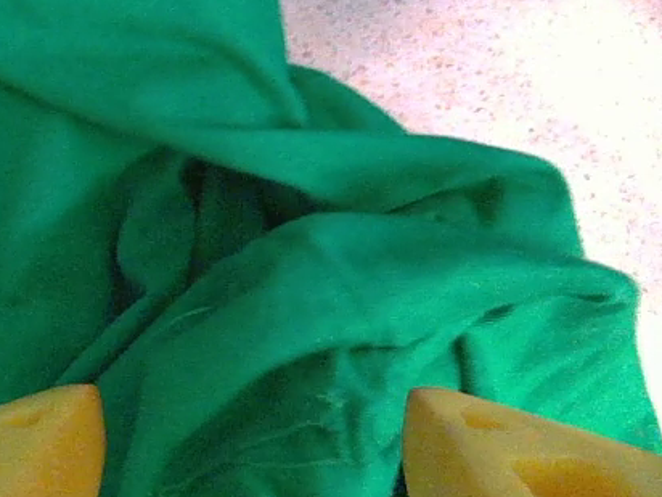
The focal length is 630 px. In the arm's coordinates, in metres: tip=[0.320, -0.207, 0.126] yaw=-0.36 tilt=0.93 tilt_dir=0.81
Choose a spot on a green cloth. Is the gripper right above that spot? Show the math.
Green cloth: at (37, 160)
Spot straight below the gripper: (187, 422)
Error right in the image ≈ -0.027 m
Error up in the image ≈ 0.064 m
Image right, in the arm's axes = (cos(yaw), sin(yaw)) = (cos(-0.36), sin(-0.36)) = (0.936, -0.352)
Image up, in the arm's axes = (-sin(yaw), cos(yaw)) = (0.352, 0.936)
Move = error right * image right + error up * image up = -0.027 * (0.936, -0.352) + 0.064 * (0.352, 0.936) = (-0.003, 0.069) m
Target = tip + move = (0.320, -0.207) + (-0.003, 0.069) = (0.317, -0.138) m
Length of the move = sqrt((-0.003)^2 + 0.069^2) = 0.069 m
Lined up (within 0.02 m)? 0.069 >= 0.02, so no
